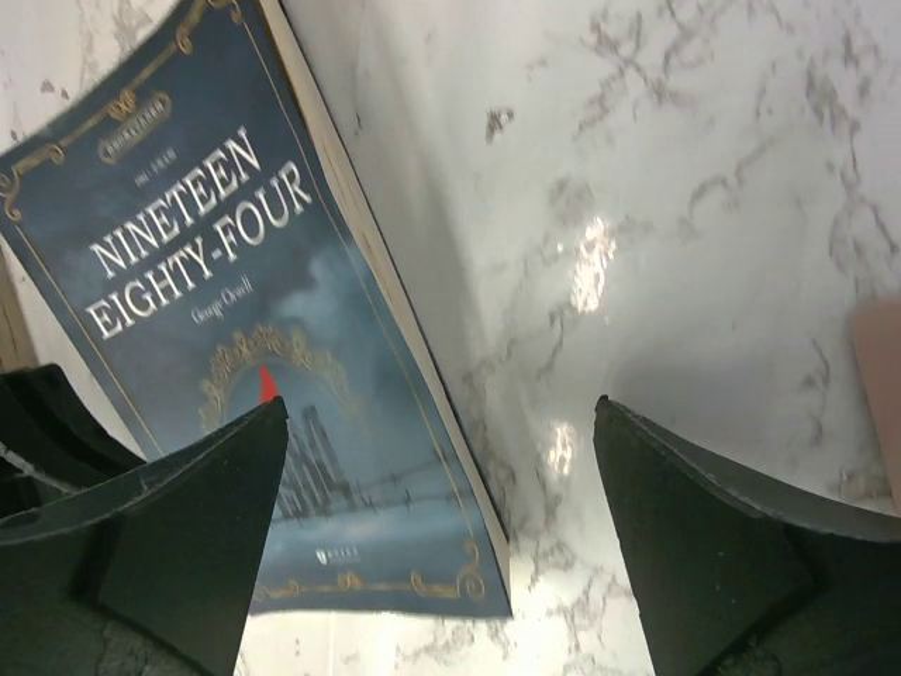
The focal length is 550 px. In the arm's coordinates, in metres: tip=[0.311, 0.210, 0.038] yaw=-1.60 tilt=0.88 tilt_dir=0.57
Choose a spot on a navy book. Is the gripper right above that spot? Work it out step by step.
Navy book: at (186, 217)
Spot straight below the gripper: (493, 391)
Offset right in the picture: about -0.102 m
Offset up in the picture: about 0.055 m
Picture right, in the arm's axes = (cos(yaw), sin(yaw)) = (cos(-1.60), sin(-1.60)) = (-0.029, -1.000)
Picture up, in the arm's axes = (-sin(yaw), cos(yaw)) = (1.000, -0.029)
Move = offset right * picture right + offset up * picture up = -0.102 * (-0.029, -1.000) + 0.055 * (1.000, -0.029) = (0.058, 0.100) m
Target = tip + move = (0.311, 0.210) + (0.058, 0.100) = (0.369, 0.310) m
Distance to move = sqrt(0.058^2 + 0.100^2) = 0.116 m
Lined up (within 0.02 m)? 0.116 >= 0.02, so no
